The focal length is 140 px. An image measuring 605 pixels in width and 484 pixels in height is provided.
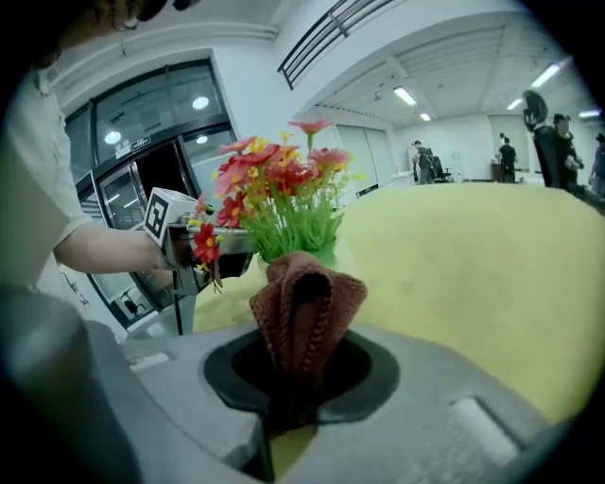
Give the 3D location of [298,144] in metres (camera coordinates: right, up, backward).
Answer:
(-0.129, 2.016, -2.553)

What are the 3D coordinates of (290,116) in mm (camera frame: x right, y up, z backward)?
(-281, 2568, -2326)

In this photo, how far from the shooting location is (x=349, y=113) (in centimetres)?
310.1

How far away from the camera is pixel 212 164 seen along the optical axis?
2.074 meters

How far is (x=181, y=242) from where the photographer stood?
0.567 ft

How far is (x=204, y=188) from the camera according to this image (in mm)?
2083

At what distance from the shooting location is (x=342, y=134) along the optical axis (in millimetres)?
3349

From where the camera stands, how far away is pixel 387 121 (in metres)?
4.074

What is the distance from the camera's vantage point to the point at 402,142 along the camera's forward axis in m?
4.619

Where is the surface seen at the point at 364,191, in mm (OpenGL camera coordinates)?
(1892, 1659, -4194)

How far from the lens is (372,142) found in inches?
162.84

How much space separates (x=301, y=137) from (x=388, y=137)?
4469 mm

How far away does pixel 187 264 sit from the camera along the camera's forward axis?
0.183m

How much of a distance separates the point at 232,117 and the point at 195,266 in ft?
9.960
